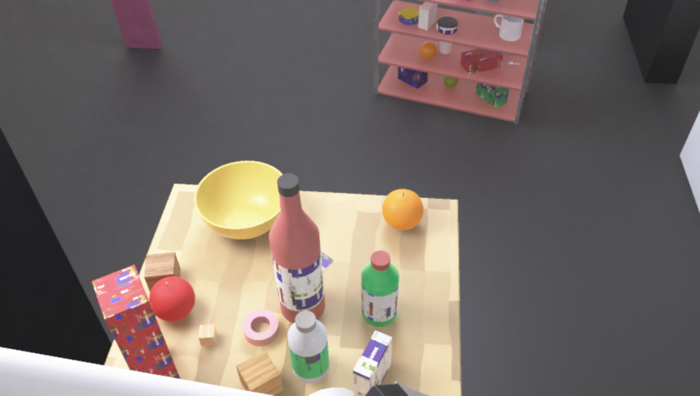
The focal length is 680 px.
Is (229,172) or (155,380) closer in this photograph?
(155,380)

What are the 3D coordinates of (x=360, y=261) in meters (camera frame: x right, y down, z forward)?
(0.019, 0.115, 1.219)

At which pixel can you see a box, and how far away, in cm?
(134, 323), 92.3 cm

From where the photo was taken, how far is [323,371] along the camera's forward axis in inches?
41.26

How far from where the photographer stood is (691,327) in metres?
2.135

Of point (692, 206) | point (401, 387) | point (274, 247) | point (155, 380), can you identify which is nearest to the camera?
point (155, 380)

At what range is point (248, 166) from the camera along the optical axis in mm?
1303

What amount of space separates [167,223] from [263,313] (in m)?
0.302

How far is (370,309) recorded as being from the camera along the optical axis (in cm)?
109.6

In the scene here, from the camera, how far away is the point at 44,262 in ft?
4.932

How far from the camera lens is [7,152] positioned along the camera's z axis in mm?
1340

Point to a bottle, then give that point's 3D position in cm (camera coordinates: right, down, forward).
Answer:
(309, 348), at (-5.9, 21.9, 98.7)

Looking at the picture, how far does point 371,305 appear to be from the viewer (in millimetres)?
1087

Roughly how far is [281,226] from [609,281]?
1622 millimetres

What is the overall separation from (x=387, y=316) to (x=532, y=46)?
1.753 m

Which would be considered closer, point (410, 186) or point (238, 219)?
point (238, 219)

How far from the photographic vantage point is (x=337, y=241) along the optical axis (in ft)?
4.112

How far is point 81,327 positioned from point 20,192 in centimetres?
45.1

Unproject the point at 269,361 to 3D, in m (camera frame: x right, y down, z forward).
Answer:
(-0.122, 0.248, 1.027)
